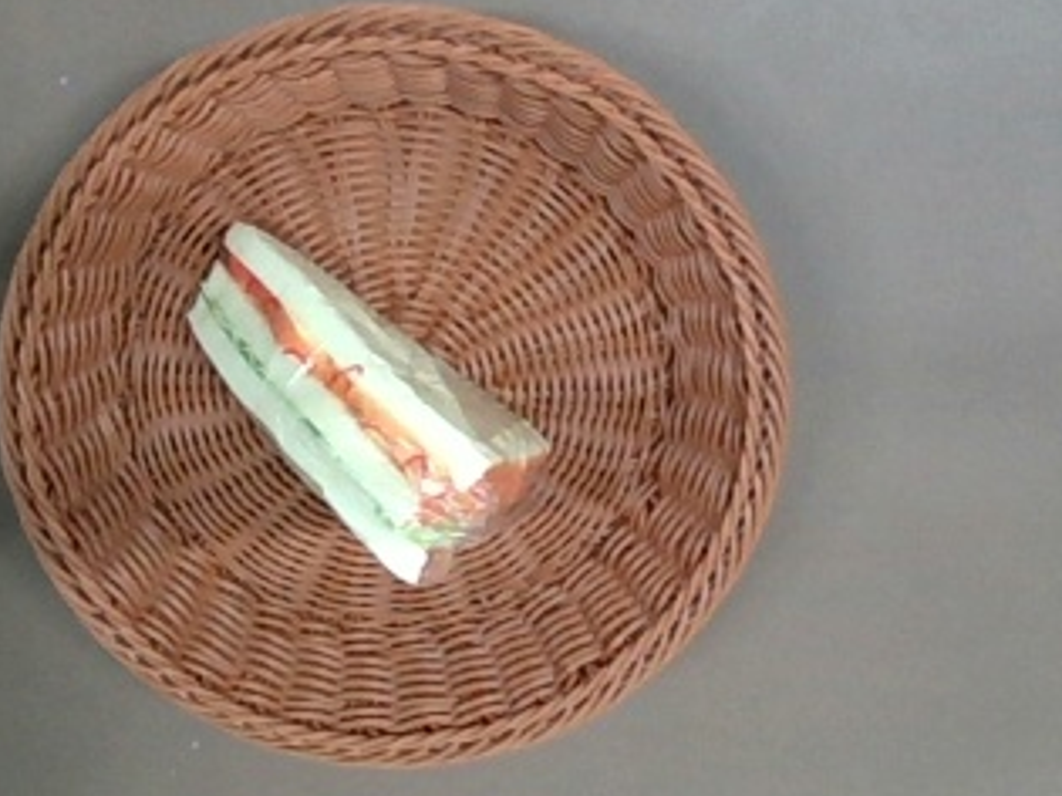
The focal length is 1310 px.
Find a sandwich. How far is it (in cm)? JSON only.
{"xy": [359, 403], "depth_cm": 44.1}
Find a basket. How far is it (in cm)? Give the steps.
Position in the image: (139, 551)
Endpoints: (17, 512), (763, 263)
Apparent size = √((763 − 17)² + (512 − 263)²) = 786 px
Physical size ≈ 29.2 cm
Distance = focal length × physical size ÷ apparent size = 1310 × 29.2 ÷ 786 = 48.7 cm
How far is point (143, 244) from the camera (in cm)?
50.8
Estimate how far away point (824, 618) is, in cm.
56.7
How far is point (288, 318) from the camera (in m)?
0.468
